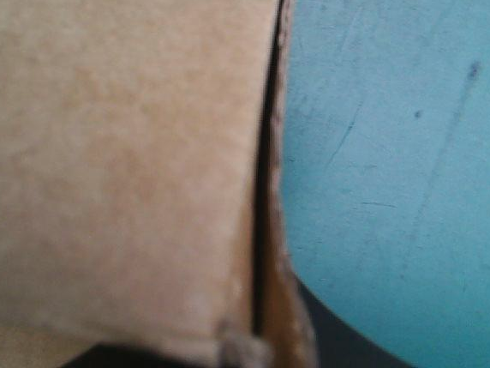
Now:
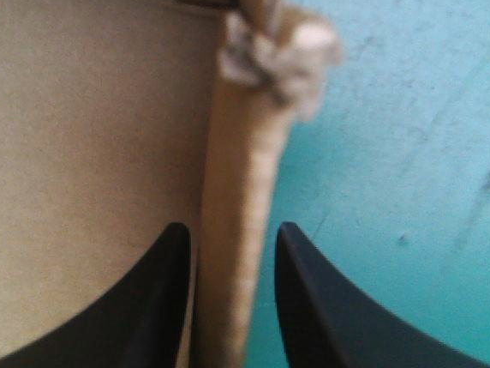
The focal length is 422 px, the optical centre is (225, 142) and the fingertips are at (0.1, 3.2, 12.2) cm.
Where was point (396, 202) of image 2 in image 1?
[411, 87]
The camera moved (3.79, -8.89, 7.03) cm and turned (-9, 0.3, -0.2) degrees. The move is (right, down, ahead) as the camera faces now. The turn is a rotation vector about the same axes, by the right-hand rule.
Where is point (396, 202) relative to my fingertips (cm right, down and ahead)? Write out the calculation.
Match in image 1: (411, 87)
Lens distortion: small
Corrected for the turn = (411, 87) rotated by (9, -0.3, 0.2) degrees = (415, 18)
Parallax in y = 18 − 202 = -184 px
Pixels from centre = 18 − 142 = -124 px
Depth = (focal length × move down − pixels from centre × move ahead) ÷ parallax = (422 × (-8.89) − (-124) × 7.03) ÷ (-184) = (-3751.58 − (-871.72)) ÷ (-184) = -2879.86 ÷ (-184) = 15.7 cm
Right of the camera = (x − centre x) × depth ÷ focal length = (396 − 225) × 15.7 ÷ 422 = 6.4 cm
Down from the camera = (y − centre y) × depth ÷ focal length = (202 − 142) × 15.7 ÷ 422 = 2.2 cm
From the fingertips = (right, down, depth) − fingertips = (6.4, 2.2, 15.7) − (0.1, 3.2, 12.2) = (6.3, -1.0, 3.5) cm
Would the fingertips close on that exact spot? no
